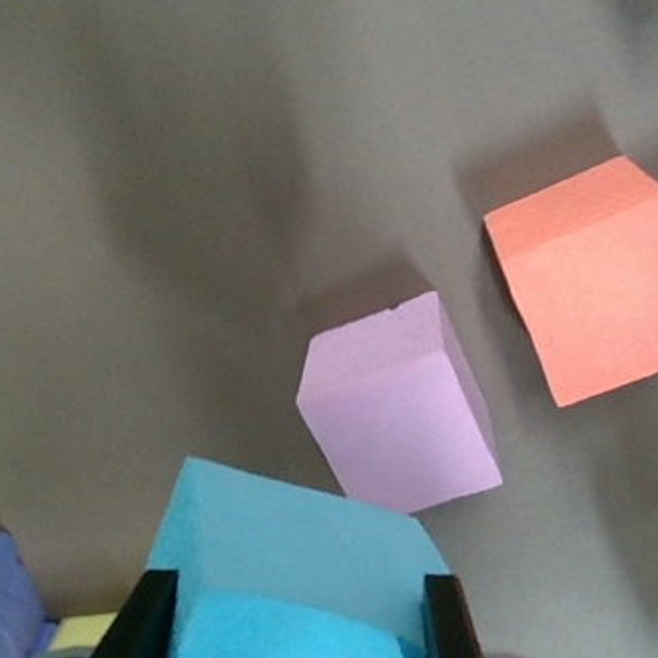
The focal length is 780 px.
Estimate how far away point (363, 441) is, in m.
0.296
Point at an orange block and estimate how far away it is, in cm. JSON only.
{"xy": [593, 254], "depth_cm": 26.0}
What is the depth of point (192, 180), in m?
0.318
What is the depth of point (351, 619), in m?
0.135
